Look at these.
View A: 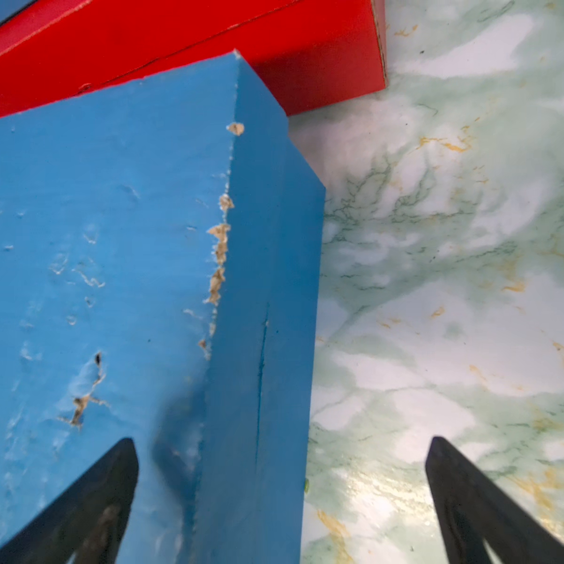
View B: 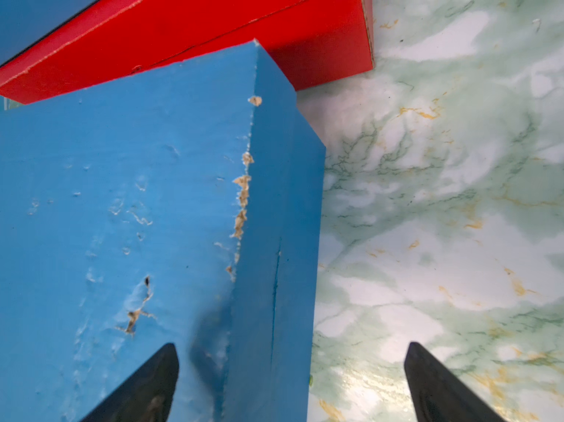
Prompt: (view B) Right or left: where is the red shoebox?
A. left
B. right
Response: A

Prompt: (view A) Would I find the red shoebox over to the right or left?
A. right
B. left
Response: B

